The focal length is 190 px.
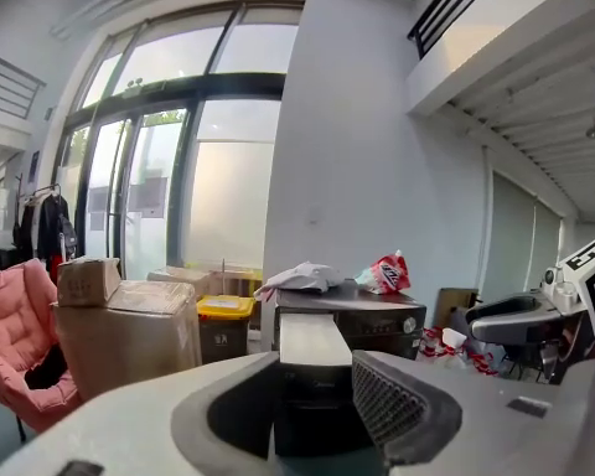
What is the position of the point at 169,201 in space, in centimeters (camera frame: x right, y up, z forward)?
(-126.8, 38.6, 169.0)

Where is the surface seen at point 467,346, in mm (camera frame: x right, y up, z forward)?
(1347, -829, 979)

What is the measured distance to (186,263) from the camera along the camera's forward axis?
5.713 feet

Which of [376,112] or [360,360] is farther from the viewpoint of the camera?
[376,112]

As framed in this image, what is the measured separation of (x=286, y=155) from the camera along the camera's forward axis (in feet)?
4.754

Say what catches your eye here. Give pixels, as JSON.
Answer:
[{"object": "tall glass wall", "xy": [165, 155]}]

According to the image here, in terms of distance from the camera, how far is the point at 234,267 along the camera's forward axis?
1759mm

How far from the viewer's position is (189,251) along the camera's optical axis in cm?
175.0

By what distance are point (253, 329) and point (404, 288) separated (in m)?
1.494

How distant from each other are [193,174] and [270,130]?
0.868 metres

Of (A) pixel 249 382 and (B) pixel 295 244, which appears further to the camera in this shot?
(B) pixel 295 244

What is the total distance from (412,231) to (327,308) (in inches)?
53.92

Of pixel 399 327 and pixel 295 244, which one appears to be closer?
pixel 399 327

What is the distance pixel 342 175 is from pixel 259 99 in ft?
4.123

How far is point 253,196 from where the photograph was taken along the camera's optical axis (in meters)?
1.775

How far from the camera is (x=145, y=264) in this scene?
5.526 ft

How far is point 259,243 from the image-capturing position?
1782mm

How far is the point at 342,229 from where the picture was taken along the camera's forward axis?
1488mm
